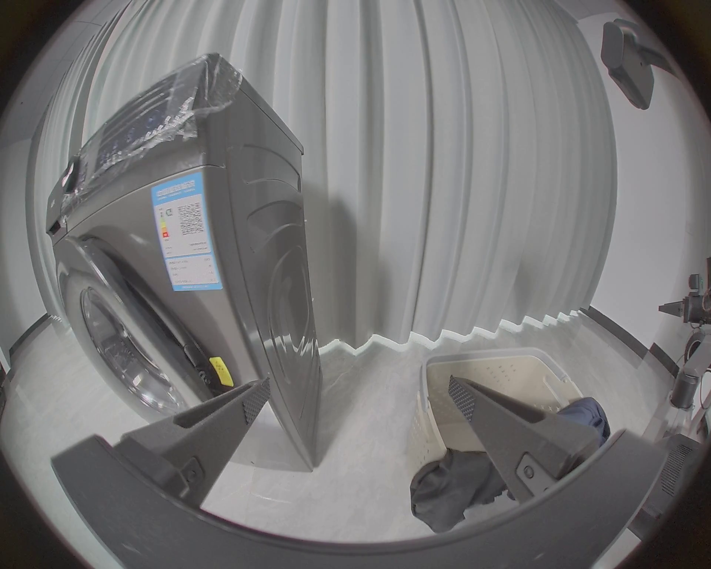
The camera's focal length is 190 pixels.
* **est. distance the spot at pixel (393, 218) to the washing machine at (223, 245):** 68.7 centimetres
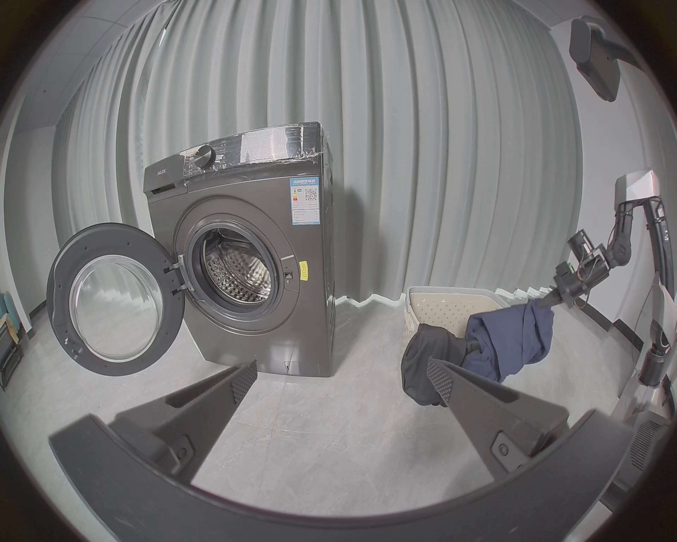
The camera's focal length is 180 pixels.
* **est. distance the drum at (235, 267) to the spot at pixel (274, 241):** 44.5 centimetres
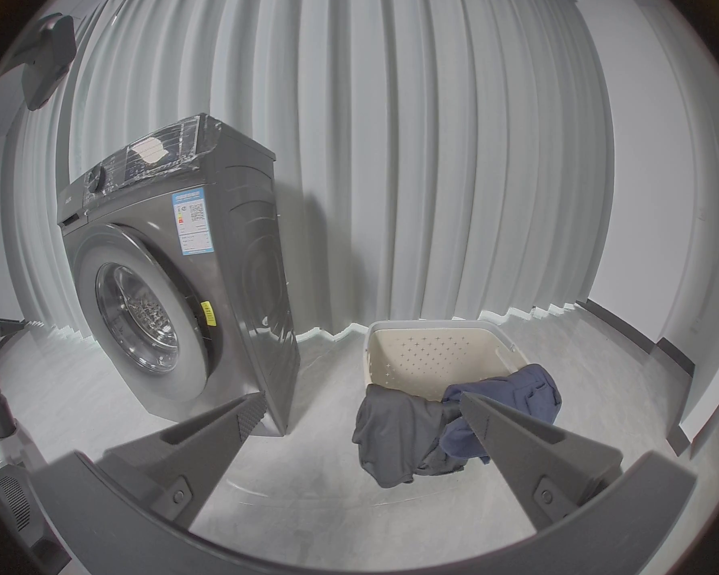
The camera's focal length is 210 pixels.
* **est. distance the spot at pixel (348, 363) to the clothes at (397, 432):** 60.3 centimetres
